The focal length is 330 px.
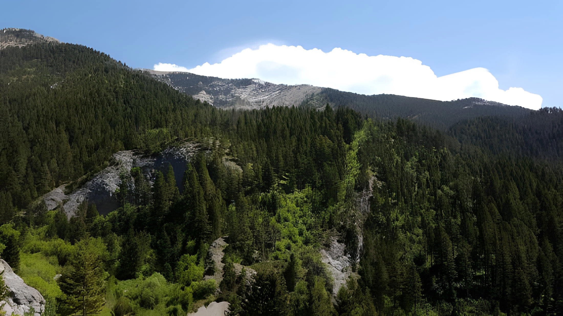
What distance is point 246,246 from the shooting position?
2803 inches

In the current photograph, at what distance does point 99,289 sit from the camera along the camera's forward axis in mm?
47562

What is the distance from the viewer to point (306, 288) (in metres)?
64.5

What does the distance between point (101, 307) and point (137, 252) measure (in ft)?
64.8

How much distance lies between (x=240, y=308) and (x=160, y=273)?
30091 mm

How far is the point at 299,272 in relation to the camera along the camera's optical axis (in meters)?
67.2

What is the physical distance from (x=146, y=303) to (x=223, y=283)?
13.6 meters

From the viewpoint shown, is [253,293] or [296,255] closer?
[253,293]

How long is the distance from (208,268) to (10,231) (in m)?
51.1

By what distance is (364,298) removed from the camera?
7250cm

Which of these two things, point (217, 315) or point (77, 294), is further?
point (217, 315)

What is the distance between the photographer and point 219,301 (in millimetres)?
58406

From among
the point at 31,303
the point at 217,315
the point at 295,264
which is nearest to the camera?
the point at 31,303

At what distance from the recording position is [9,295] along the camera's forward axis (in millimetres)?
34750

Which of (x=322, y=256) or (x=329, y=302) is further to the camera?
(x=322, y=256)

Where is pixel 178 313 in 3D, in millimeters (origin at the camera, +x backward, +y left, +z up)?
(-53469, 16603, -25163)

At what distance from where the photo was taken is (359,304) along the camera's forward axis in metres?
65.4

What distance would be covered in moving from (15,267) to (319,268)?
190 ft

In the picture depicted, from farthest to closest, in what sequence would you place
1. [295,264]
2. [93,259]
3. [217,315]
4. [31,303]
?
1. [295,264]
2. [217,315]
3. [93,259]
4. [31,303]

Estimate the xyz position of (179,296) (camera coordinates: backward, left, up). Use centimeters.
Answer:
(-5819, 1802, -2432)

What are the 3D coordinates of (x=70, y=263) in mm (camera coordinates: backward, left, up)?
(-67938, 43269, -21621)

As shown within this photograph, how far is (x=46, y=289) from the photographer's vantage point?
53562mm

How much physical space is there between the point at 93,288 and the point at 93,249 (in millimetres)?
29207
